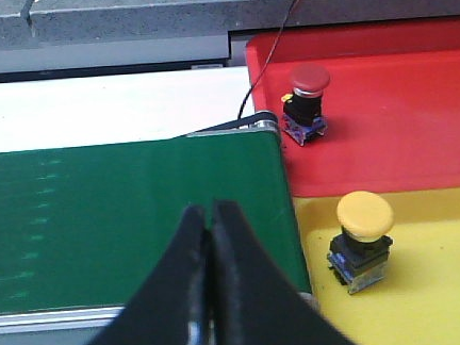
If the yellow button at (x=363, y=212) were picked up and set down at the red tray at (x=437, y=103), it would have traveled across the image to the right.
Toward the red tray at (x=437, y=103), the yellow button at (x=363, y=212) must move in the image in this vertical direction: up.
the yellow button at (x=363, y=212) is the destination; in depth from the camera, the red tray at (x=437, y=103) goes closer
